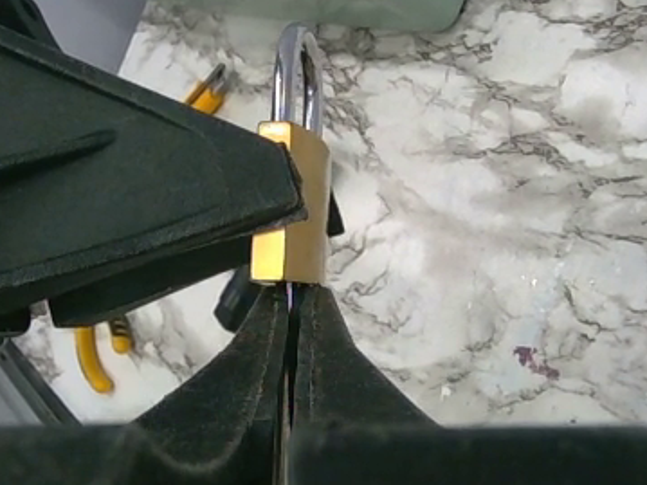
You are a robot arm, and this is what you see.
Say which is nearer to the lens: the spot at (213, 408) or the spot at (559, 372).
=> the spot at (213, 408)
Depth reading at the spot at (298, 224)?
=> about 0.137 metres
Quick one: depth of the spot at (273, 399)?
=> about 0.089 metres
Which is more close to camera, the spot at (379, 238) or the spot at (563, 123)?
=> the spot at (563, 123)
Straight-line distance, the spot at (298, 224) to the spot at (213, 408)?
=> about 0.057 metres
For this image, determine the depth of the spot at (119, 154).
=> about 0.131 metres
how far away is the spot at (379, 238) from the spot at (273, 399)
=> about 0.328 metres
